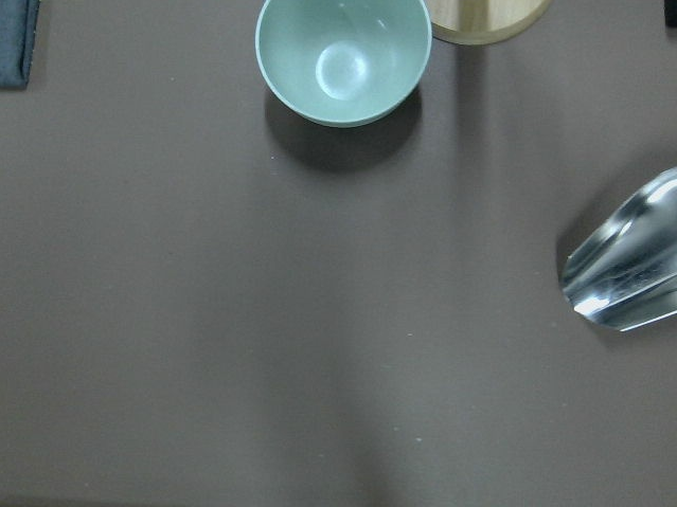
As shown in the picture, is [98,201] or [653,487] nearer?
[653,487]

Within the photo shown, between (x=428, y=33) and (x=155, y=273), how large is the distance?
294mm

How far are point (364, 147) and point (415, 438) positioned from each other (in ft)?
0.795

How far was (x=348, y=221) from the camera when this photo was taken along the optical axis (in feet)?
1.349

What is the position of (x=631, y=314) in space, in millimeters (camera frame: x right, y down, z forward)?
(224, 47, 373)

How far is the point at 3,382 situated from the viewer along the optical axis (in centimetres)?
42.2

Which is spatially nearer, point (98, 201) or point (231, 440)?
point (231, 440)

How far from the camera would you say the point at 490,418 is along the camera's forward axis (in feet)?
1.270

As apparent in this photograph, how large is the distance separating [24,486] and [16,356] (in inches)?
4.30

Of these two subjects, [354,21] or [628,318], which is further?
[354,21]

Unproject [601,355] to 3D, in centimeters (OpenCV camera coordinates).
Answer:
(20.7, 8.0, 38.5)

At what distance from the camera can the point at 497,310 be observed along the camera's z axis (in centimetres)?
39.5

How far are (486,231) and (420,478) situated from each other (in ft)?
0.672

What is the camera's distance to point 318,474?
393 millimetres

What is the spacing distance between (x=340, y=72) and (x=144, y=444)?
353 mm

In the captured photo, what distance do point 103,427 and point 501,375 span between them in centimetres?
33.1

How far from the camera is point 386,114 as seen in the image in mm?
377

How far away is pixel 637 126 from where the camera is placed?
400 mm

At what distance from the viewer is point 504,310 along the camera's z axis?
39.4 centimetres

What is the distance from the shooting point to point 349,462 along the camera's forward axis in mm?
392

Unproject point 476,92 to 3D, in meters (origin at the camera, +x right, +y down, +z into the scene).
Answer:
(0.116, -0.136, 0.413)
